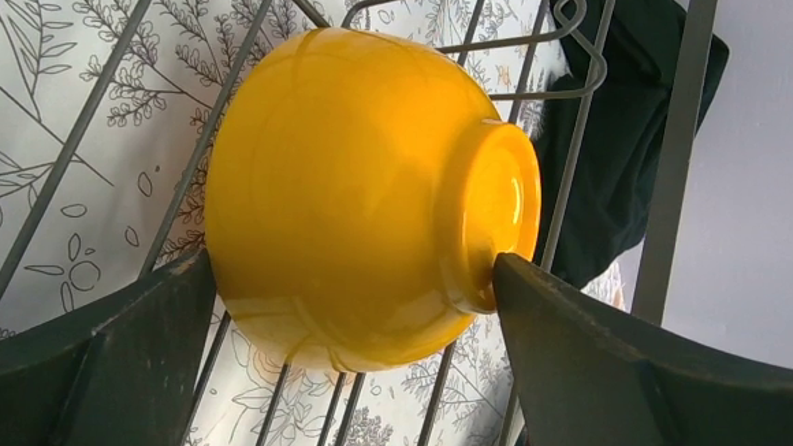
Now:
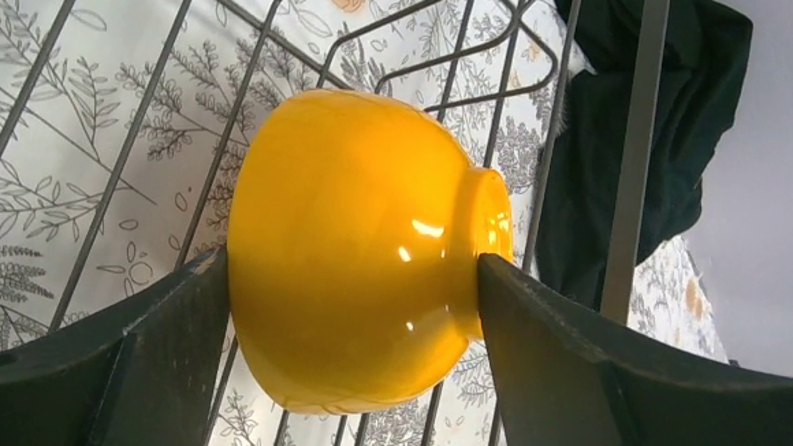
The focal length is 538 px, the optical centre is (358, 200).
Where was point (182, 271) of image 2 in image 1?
on the gripper
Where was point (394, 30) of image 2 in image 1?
[403, 3]
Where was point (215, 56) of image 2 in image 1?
[205, 0]
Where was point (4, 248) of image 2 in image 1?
out of view
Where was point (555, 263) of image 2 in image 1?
hidden
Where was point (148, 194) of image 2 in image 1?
[103, 172]
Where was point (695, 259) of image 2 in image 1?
[622, 270]
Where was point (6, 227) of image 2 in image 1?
out of view
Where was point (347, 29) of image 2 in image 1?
out of view
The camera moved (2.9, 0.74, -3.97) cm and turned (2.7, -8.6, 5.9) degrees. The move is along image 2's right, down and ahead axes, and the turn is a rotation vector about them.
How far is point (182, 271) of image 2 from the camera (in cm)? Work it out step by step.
Match in image 1: it moves with the camera, so can't triangulate
Depth ≈ 12.6 cm
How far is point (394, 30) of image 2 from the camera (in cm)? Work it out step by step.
Match in image 1: (403, 3)
Lens distortion: small
With the camera's turn undone = (403, 3) rotated by (-2.7, 8.6, -5.9) degrees = (465, 20)
Disparity in x = 465 − 394 = 71 px
Pixels from centre = 465 − 358 = 107 px
Depth = (focal length × move right − pixels from centre × move ahead) ÷ disparity = (538 × 2.9 − 107 × (-3.97)) ÷ 71 = (1560.2 − (-424.79)) ÷ 71 = 1984.99 ÷ 71 = 28.0 cm
